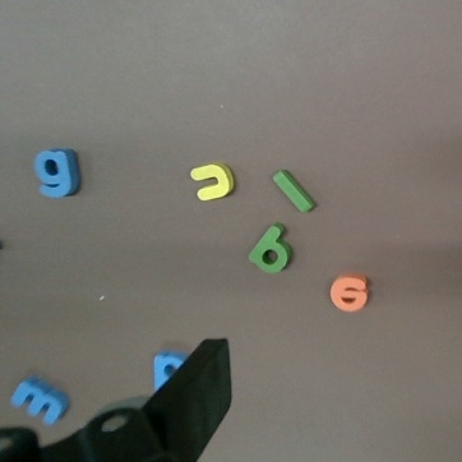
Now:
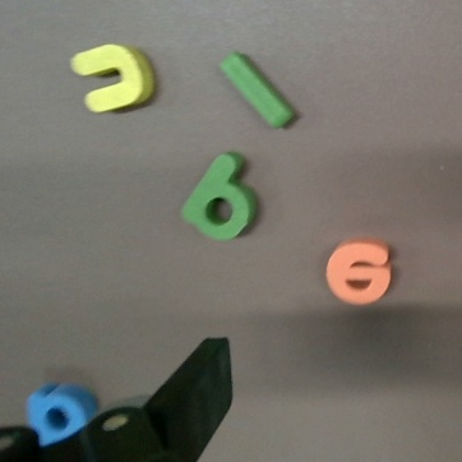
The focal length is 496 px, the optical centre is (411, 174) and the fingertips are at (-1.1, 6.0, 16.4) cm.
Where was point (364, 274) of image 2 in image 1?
[352, 295]
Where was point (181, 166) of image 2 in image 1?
[249, 231]
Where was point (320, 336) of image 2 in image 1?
[326, 329]
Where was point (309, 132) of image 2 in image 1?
[323, 214]
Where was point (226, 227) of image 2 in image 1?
[274, 266]
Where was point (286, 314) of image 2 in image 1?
[306, 316]
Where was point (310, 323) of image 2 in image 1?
[320, 322]
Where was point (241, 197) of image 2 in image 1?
[283, 249]
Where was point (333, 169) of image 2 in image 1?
[336, 234]
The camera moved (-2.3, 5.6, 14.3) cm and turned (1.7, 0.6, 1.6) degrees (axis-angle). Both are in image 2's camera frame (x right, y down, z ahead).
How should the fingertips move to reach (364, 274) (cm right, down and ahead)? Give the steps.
Same point in image 1: (352, 295)
Lens distortion: small
Corrected for the turn = (352, 295) rotated by (-1.7, -0.6, -1.6) degrees = (350, 313)
Disparity in y = 313 - 274 = 39 px
Pixels from centre = 313 - 174 = 139 px
Depth = (focal length * move down - pixels from centre * move ahead) / disparity = (496 * 5.6 - 139 * 14.3) / 39 = (2777.6 - 1987.7) / 39 = 789.9 / 39 = 20.3 cm
Right of the camera = (x - centre x) * depth / focal length = (364 - 411) * 20.3 / 496 = -1.9 cm
Down from the camera = (y - centre y) * depth / focal length = (274 - 174) * 20.3 / 496 = 4.1 cm
Offset = (right, down, depth) - fingertips = (-1.9, 4.1, 20.3) - (-1.1, 6.0, 16.4) = (-0.8, -1.9, 3.9) cm
Would the fingertips close on that exact spot? no
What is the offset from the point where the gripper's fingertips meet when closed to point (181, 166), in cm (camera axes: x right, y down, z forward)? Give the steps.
Same point in image 1: (249, 231)
Lens distortion: small
Corrected for the turn = (249, 231) rotated by (-1.7, -0.6, -1.6) degrees = (244, 251)
Disparity in y = 251 - 166 = 85 px
Pixels from centre = 251 - 174 = 77 px
Depth = (focal length * move down - pixels from centre * move ahead) / disparity = (496 * 5.6 - 77 * 14.3) / 85 = (2777.6 - 1101.1) / 85 = 1676.5 / 85 = 19.7 cm
Right of the camera = (x - centre x) * depth / focal length = (181 - 411) * 19.7 / 496 = -9.1 cm
Down from the camera = (y - centre y) * depth / focal length = (166 - 174) * 19.7 / 496 = -0.3 cm
Offset = (right, down, depth) - fingertips = (-9.1, -0.3, 19.7) - (-1.1, 6.0, 16.4) = (-8.0, -6.3, 3.3) cm
Would the fingertips close on that exact spot? no
